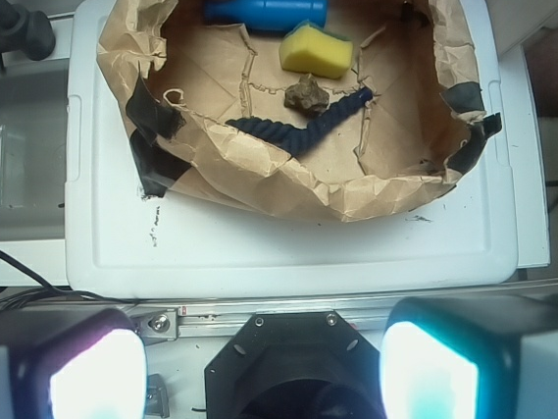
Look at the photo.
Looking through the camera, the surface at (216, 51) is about 11.7 in away.
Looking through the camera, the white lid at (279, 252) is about 11.2 in away.
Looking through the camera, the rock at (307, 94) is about 11.0 in away.
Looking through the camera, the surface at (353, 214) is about 8.0 in away.
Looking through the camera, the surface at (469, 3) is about 12.4 in away.
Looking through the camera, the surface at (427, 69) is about 11.5 in away.
